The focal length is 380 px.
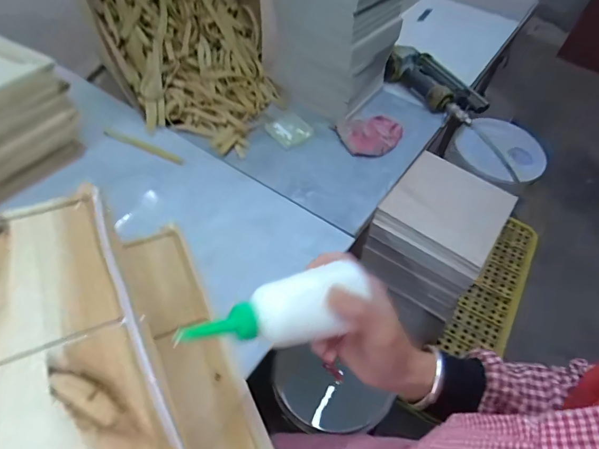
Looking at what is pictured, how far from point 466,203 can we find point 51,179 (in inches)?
27.06

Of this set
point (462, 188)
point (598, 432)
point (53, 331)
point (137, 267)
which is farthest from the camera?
point (462, 188)

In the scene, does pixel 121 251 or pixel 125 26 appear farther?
pixel 125 26

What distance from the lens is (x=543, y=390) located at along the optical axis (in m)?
0.35

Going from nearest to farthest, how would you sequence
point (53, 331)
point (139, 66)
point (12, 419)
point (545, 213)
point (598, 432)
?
point (598, 432), point (12, 419), point (53, 331), point (139, 66), point (545, 213)

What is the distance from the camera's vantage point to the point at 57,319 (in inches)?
13.65

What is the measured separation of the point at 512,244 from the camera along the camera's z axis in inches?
43.56

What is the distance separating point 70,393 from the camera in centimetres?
31.8

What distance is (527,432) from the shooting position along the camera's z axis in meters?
0.21

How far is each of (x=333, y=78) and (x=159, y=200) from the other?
1.273 ft

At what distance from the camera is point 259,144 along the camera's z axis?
0.71 meters

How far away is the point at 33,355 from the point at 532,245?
1.21m

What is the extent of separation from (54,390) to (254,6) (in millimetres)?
708

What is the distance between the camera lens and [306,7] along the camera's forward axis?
64.1 cm

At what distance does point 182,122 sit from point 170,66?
11.8 cm

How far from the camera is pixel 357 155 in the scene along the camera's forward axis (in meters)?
0.70

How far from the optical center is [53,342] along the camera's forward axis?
337 mm

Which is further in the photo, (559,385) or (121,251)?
(121,251)

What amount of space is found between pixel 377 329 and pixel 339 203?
341mm

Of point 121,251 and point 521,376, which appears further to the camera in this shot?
point 121,251

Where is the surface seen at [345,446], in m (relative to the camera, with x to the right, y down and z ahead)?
(0.066, 0.317, 0.539)

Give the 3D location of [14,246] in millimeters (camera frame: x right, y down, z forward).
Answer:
(-276, 21, 382)

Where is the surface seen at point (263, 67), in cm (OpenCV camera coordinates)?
(-7.2, -31.9, 77.3)
